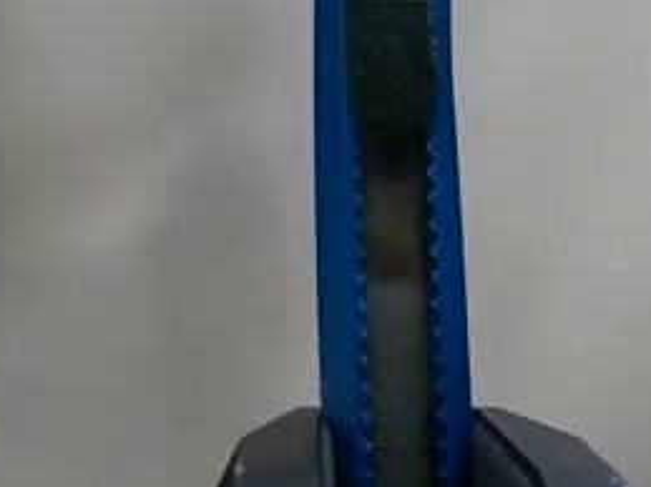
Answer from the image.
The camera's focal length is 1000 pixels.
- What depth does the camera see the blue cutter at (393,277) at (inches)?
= 3.7
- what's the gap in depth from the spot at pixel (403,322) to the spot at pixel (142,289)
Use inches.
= 2.0
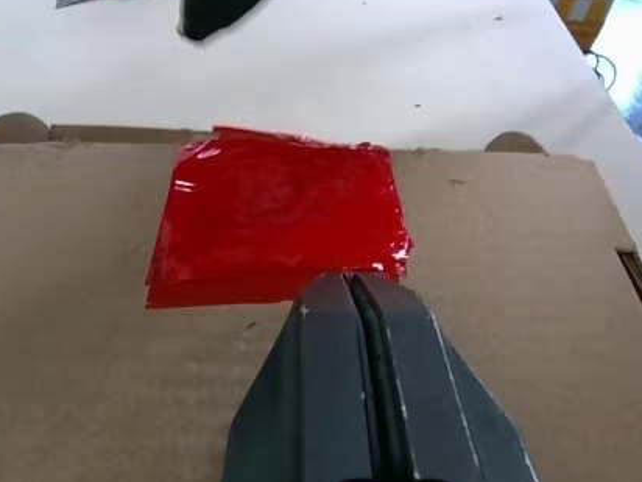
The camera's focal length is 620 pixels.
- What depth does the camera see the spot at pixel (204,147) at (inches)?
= 5.0
